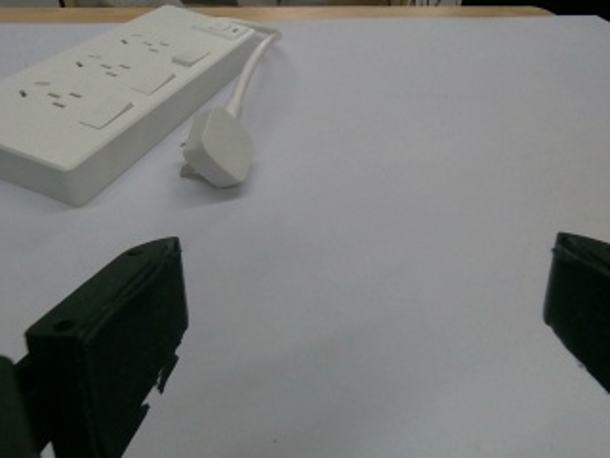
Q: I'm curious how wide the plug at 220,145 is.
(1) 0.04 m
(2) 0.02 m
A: 1
